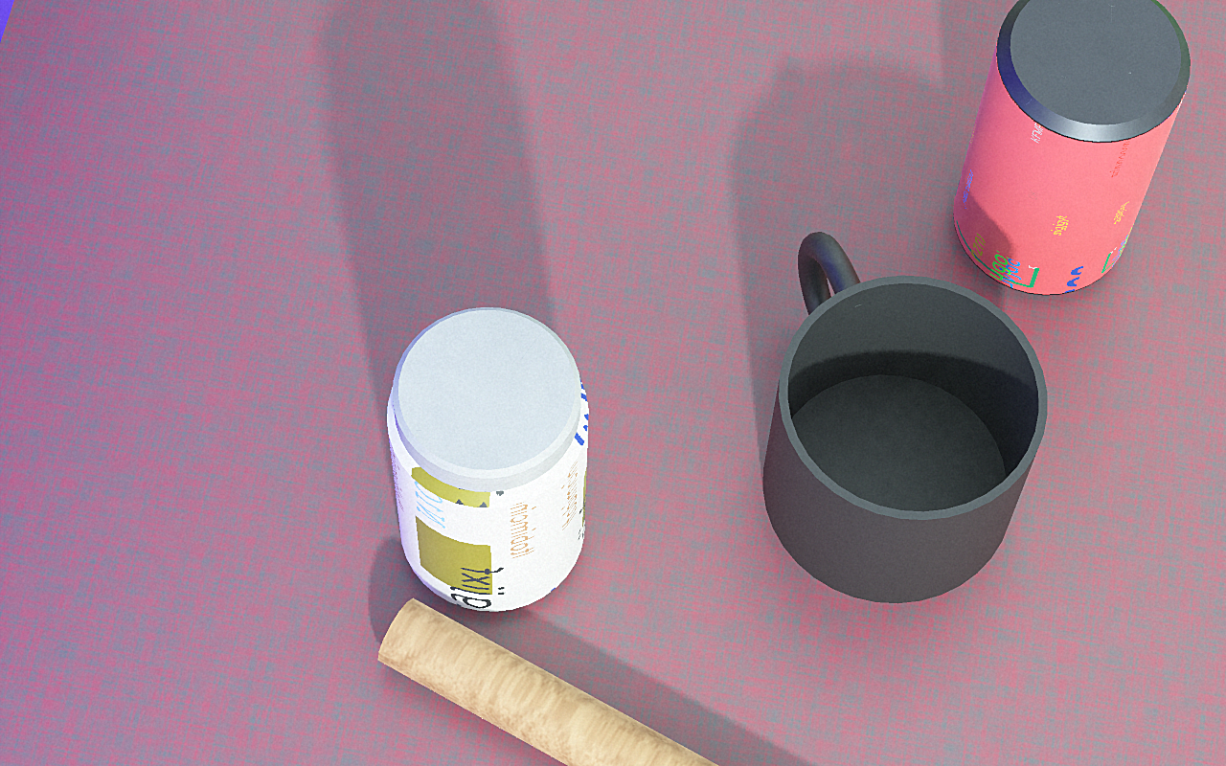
1. the camera and the can at (1068, 139) less than 550 mm apart?
no
2. Is the jar at (489, 458) less than 430 mm out from the lens?
no
3. Which is farther out, the spot at pixel (742, 380) or the spot at pixel (493, 399)?
The farther one is the spot at pixel (742, 380).
4. How far is the spot at pixel (419, 577) from where the picture was taken (millimeters)?
I'd say 1006 mm.
5. Depth to the mug at (898, 430), please. Use millimeters.
Depth: 1036 mm.
